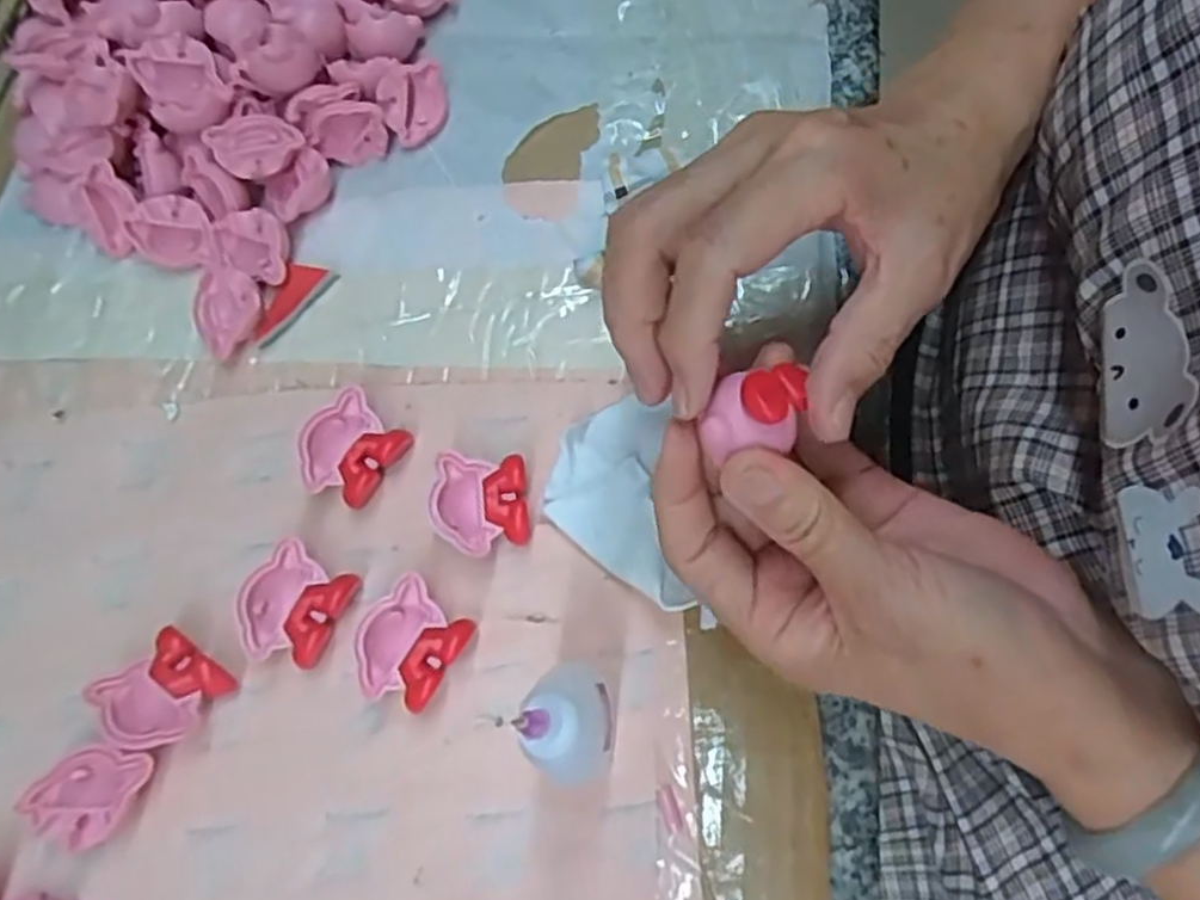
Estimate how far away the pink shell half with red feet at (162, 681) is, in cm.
28.3
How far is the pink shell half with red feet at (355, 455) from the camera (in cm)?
31.3
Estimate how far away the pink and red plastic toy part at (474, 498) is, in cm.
30.4
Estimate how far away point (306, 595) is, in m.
0.284
